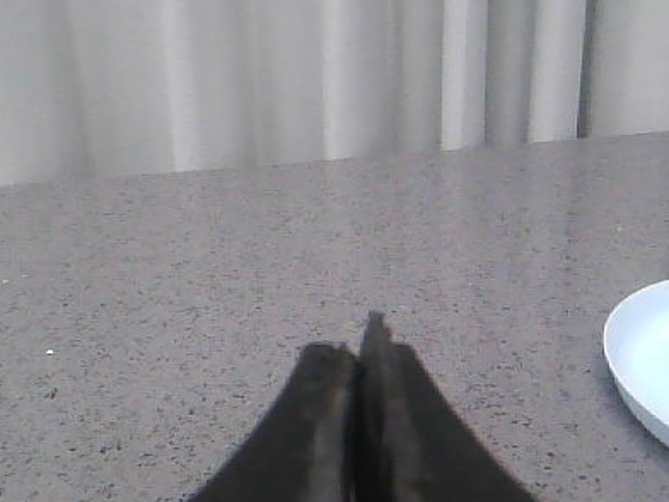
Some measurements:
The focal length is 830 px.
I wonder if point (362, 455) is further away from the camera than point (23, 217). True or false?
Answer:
False
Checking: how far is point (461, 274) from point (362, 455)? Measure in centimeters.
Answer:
~43.3 cm
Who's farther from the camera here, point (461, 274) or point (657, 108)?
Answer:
Point (657, 108)
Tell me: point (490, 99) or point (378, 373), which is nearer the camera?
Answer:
Point (378, 373)
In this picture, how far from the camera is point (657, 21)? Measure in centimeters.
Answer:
~75.5 cm
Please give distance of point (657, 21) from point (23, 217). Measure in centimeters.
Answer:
~57.5 cm
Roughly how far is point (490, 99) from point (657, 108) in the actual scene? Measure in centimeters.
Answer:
~16.6 cm
